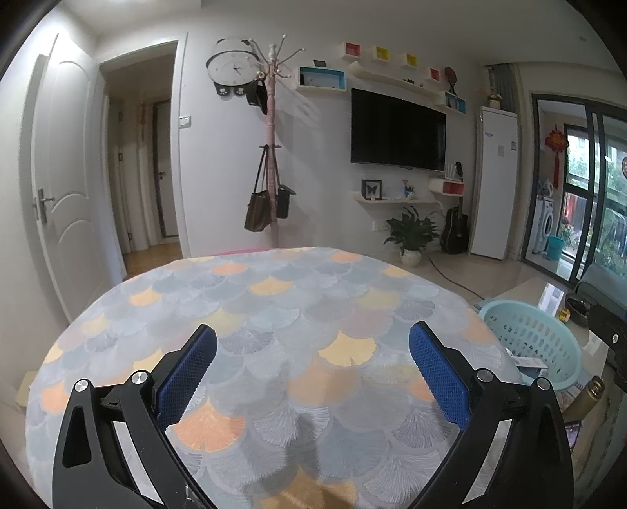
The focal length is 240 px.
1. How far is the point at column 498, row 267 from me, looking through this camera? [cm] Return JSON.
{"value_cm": 201.9}
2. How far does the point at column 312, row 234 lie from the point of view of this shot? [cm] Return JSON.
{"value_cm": 193.7}
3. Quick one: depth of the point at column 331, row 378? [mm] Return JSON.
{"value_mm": 188}
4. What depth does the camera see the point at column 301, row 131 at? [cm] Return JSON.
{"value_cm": 160.1}
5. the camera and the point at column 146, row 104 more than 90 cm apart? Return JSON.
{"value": true}
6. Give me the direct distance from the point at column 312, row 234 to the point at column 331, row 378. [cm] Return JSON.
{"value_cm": 177.5}
